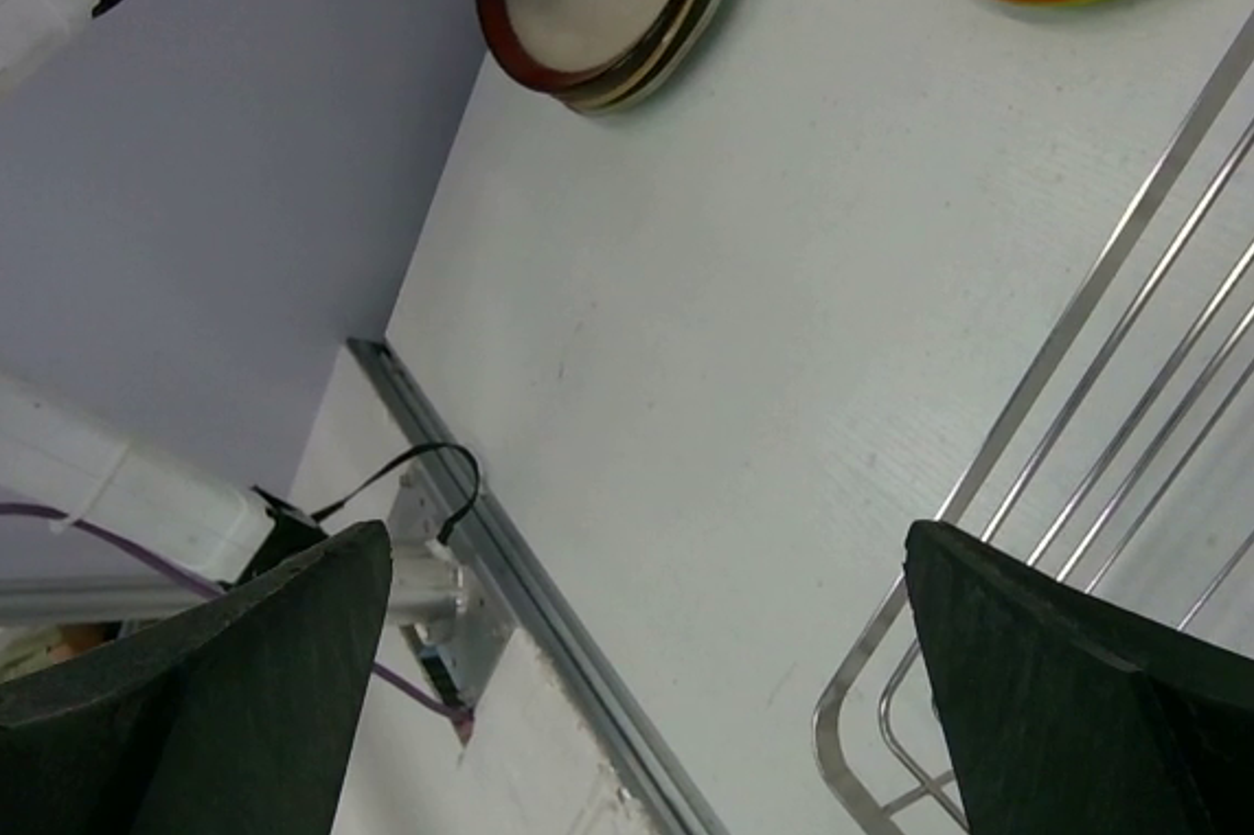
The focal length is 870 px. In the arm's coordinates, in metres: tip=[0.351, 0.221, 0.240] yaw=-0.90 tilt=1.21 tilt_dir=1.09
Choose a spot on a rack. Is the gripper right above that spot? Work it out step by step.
Rack: at (1173, 421)
Going straight down, the gripper lands at: (1140, 549)
Offset right in the image ~ 0.016 m
Offset up in the image ~ 0.046 m
Image right, in the arm's axes = (cos(yaw), sin(yaw)) = (cos(-0.90), sin(-0.90)) = (0.622, -0.783)
Image up, in the arm's axes = (-sin(yaw), cos(yaw)) = (0.783, 0.622)
Move = offset right * image right + offset up * image up = 0.016 * (0.622, -0.783) + 0.046 * (0.783, 0.622) = (0.046, 0.016) m
Goal = tip + move = (0.351, 0.221) + (0.046, 0.016) = (0.397, 0.237) m
Length of the move = sqrt(0.046**2 + 0.016**2) = 0.049 m
Lined up (within 0.02 m)? 0.049 >= 0.02, so no
